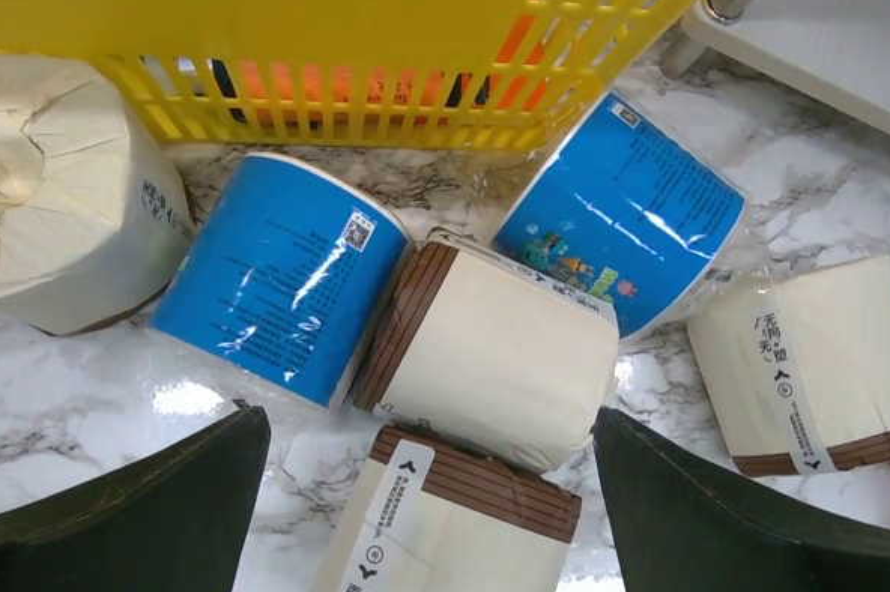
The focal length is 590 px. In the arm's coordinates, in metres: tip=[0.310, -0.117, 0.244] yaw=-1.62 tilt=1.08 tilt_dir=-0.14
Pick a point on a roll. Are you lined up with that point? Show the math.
Roll: pixel (815, 358)
Where the gripper would land if lowered straight down: (390, 443)
Error right in the picture ≈ 0.227 m
Error up in the picture ≈ 0.046 m
Picture right, in the arm's axes = (cos(yaw), sin(yaw)) = (cos(-1.62), sin(-1.62)) = (-0.049, -0.999)
Picture up, in the arm's axes = (-sin(yaw), cos(yaw)) = (0.999, -0.049)
Move = error right * picture right + error up * picture up = 0.227 * (-0.049, -0.999) + 0.046 * (0.999, -0.049) = (0.035, -0.229) m
Goal = tip + move = (0.310, -0.117) + (0.035, -0.229) = (0.345, -0.346) m
Length of the move = sqrt(0.035^2 + (-0.229)^2) = 0.232 m
Lined up (within 0.02 m)? 0.232 >= 0.02, so no
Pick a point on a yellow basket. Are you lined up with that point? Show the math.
Yellow basket: pixel (481, 65)
Where the gripper would land if lowered straight down: (390, 443)
Error right in the picture ≈ 0.038 m
Error up in the picture ≈ 0.182 m
Picture right, in the arm's axes = (cos(yaw), sin(yaw)) = (cos(-1.62), sin(-1.62)) = (-0.049, -0.999)
Picture up, in the arm's axes = (-sin(yaw), cos(yaw)) = (0.999, -0.049)
Move = error right * picture right + error up * picture up = 0.038 * (-0.049, -0.999) + 0.182 * (0.999, -0.049) = (0.180, -0.047) m
Goal = tip + move = (0.310, -0.117) + (0.180, -0.047) = (0.490, -0.164) m
Length of the move = sqrt(0.180^2 + (-0.047)^2) = 0.186 m
Lined up (within 0.02 m)? 0.186 >= 0.02, so no
